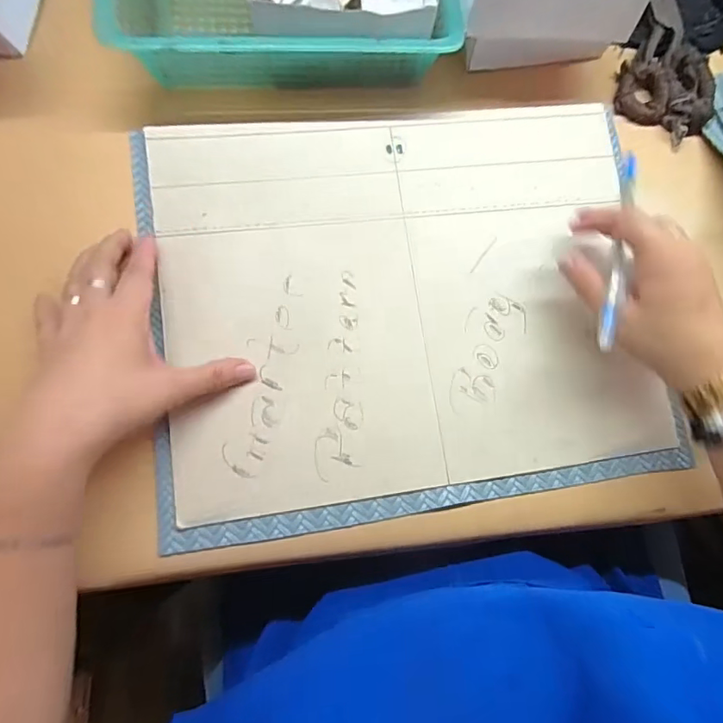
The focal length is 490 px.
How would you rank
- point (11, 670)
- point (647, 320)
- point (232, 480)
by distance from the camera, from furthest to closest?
1. point (232, 480)
2. point (647, 320)
3. point (11, 670)

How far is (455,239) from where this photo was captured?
38.9cm

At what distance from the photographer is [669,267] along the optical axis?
0.303 m

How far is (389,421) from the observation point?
354mm

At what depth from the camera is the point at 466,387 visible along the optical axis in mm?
361

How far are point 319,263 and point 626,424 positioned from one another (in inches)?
10.43

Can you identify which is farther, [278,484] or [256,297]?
[256,297]

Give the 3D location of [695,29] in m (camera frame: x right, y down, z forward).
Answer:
(0.299, -0.294, 0.431)

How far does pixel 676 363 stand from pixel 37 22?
52.4 cm

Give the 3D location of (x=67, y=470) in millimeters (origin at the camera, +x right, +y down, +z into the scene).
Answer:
(-157, 60, 280)

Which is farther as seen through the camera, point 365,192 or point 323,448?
point 365,192

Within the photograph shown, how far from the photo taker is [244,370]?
353 mm

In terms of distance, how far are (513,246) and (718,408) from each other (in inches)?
7.44

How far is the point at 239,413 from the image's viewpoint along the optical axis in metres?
0.351

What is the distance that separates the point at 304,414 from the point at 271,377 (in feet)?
0.117

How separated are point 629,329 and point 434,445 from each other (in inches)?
6.02

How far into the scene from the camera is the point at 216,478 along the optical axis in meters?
0.339

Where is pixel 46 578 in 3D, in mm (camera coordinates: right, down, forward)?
(-167, 118, 275)

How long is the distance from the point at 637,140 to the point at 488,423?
0.922 ft

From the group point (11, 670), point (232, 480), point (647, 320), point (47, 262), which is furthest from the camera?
point (47, 262)

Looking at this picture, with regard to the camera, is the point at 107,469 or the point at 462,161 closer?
the point at 107,469

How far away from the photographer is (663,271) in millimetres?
303

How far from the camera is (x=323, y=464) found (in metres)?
0.344
